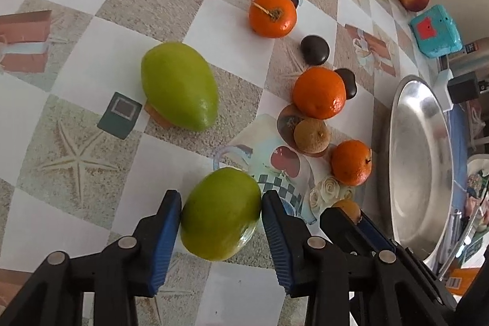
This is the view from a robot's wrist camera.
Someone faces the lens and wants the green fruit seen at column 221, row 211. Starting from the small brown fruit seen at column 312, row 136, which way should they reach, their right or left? Right.
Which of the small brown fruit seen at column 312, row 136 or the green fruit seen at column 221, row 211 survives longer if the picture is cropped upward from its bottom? The small brown fruit.
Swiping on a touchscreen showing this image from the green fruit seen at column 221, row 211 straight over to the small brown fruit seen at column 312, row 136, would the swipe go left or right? Right.
